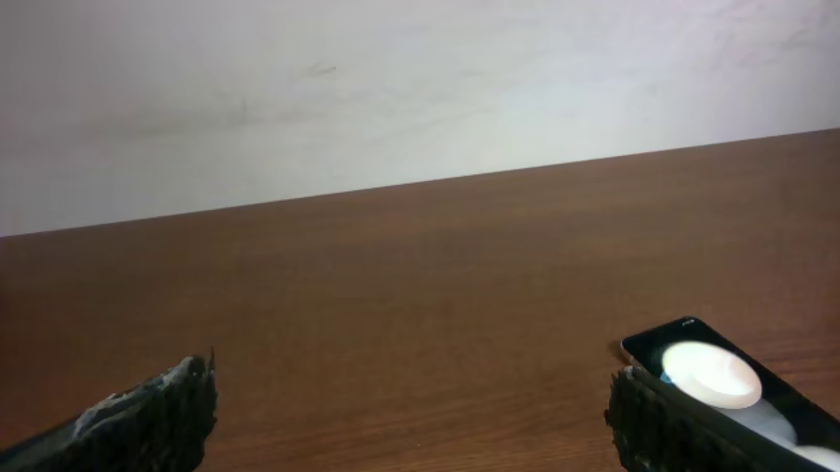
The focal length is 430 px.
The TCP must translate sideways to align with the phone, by 21.9 centimeters to the right.
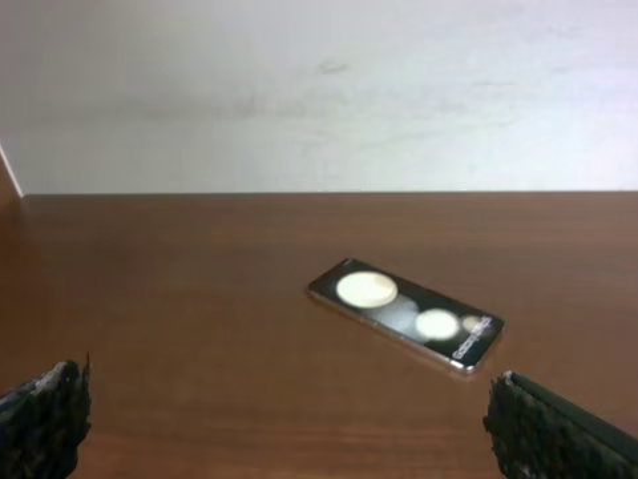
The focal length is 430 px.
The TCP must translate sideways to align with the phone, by 10.5 centimeters to the right.
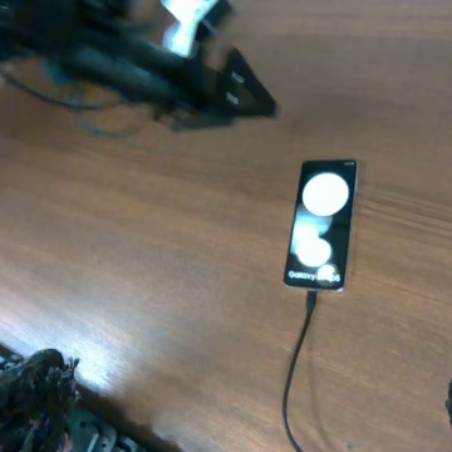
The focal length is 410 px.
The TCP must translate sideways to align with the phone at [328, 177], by 7.5 centimeters to the right.
